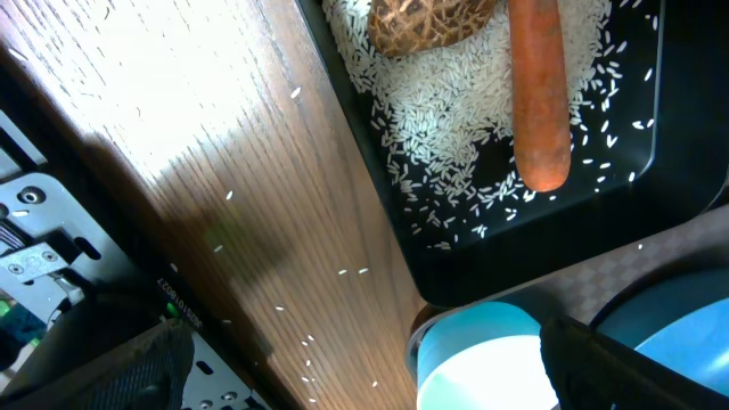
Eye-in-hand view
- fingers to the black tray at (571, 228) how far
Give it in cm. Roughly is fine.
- Distance is 20 centimeters.
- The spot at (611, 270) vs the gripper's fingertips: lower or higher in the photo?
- The spot at (611, 270) is higher in the photo.
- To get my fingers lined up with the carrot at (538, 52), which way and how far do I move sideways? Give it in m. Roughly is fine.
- Just about 0.08 meters to the right.
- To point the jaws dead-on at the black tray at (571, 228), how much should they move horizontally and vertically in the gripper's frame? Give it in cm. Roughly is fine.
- You'd move 13 centimeters to the right and 5 centimeters down.
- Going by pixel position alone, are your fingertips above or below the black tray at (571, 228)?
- In the picture, the fingertips are below the black tray at (571, 228).
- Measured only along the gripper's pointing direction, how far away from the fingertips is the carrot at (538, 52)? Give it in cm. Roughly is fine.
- Around 11 centimeters forward.
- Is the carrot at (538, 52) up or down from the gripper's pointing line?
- In the end effector's frame, the vertical direction toward the carrot at (538, 52) is up.
